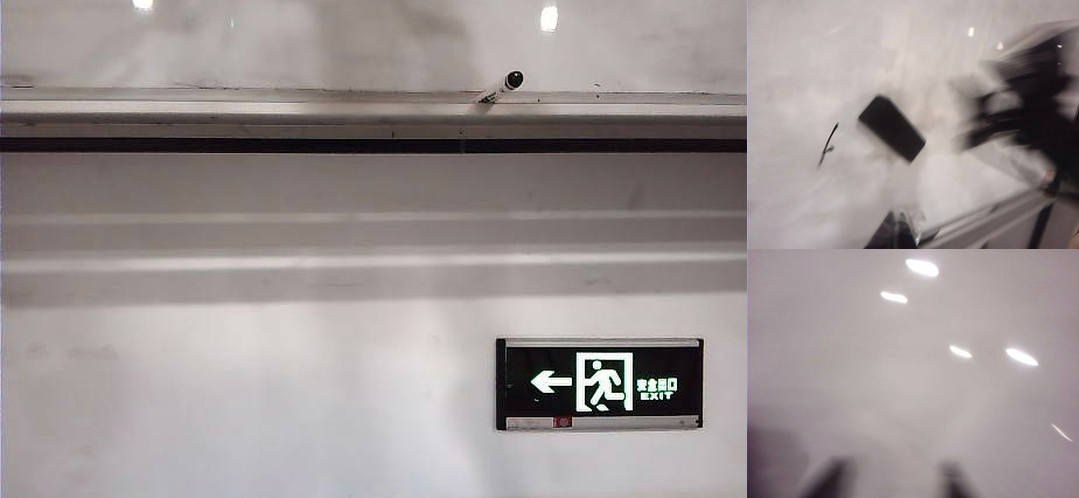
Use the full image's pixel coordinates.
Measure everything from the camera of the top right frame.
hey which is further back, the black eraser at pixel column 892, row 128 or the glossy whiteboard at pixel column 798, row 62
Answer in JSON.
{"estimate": "black eraser"}
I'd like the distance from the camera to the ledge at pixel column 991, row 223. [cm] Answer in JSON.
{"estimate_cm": 69.9}
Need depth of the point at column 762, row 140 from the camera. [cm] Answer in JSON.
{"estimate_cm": 28.0}
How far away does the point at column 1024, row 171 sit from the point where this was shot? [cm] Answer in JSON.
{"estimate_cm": 82.2}
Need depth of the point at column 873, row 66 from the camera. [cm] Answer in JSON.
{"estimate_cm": 33.9}
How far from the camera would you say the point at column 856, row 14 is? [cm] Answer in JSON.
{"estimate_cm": 30.1}
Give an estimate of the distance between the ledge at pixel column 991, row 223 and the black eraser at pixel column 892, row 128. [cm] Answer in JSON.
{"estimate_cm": 49.7}
